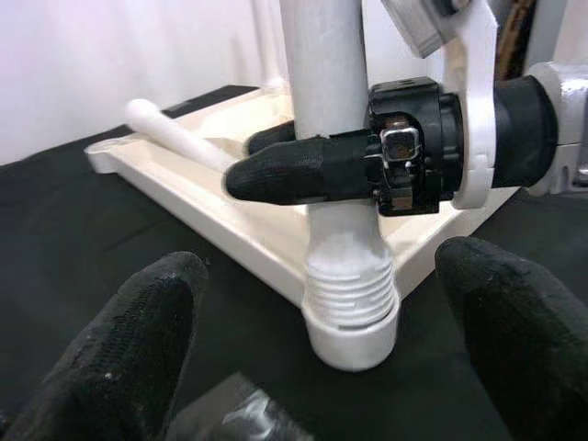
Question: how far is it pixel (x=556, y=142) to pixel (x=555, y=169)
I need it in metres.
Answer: 0.011 metres.

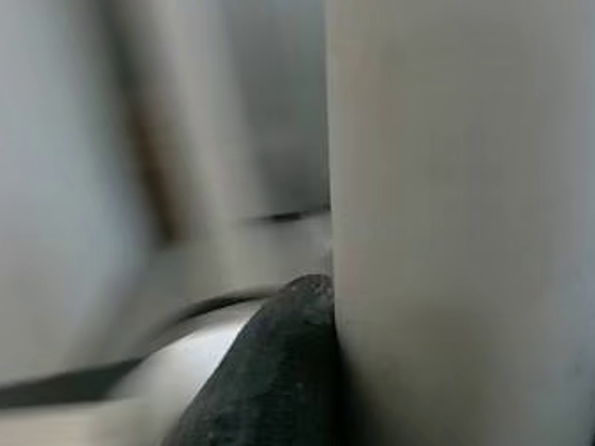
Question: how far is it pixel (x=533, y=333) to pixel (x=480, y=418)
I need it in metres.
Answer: 0.010 metres.

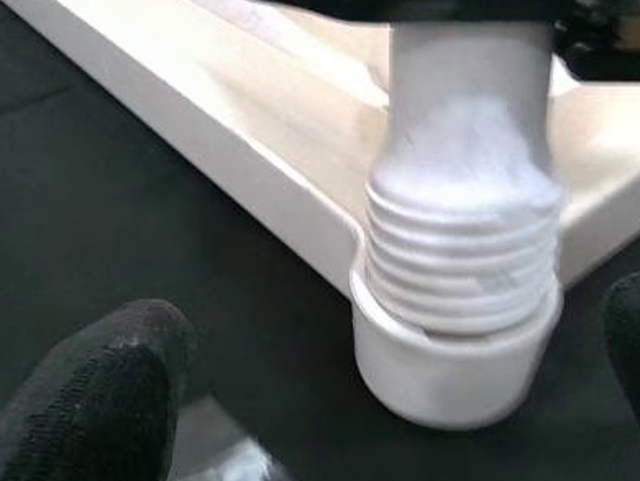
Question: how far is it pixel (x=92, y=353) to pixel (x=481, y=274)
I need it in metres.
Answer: 0.083 metres.

